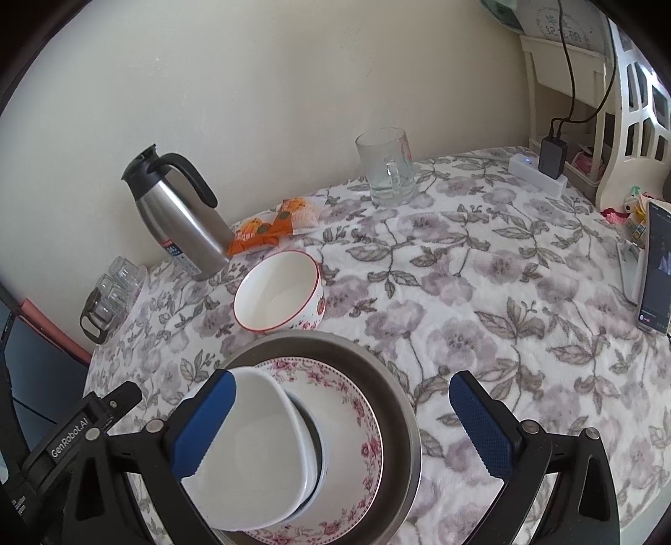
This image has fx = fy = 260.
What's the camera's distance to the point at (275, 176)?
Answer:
50.7 centimetres
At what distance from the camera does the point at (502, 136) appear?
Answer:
43.8 centimetres
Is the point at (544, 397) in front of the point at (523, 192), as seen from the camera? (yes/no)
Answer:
yes
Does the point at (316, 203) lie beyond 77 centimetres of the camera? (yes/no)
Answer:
no
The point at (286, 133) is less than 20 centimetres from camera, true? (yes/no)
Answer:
no
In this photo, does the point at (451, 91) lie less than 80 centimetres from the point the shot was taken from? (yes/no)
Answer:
yes
